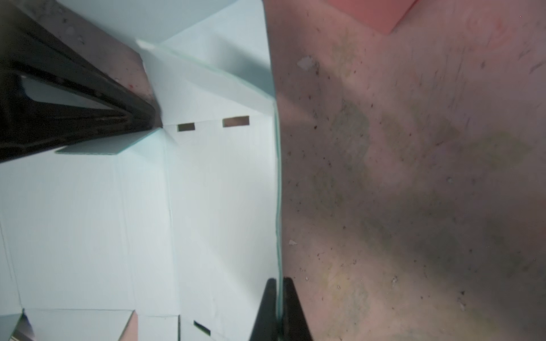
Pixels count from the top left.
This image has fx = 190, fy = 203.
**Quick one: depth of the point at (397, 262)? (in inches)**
The depth is 6.4 inches.

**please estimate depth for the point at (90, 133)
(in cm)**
I'd estimate 11.6 centimeters.

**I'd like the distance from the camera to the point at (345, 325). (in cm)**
I'd say 16.6 centimeters.

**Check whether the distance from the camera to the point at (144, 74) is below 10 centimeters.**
no

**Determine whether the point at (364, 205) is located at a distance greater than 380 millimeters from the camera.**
no

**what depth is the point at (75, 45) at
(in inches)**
The point at (75, 45) sits about 6.1 inches away.

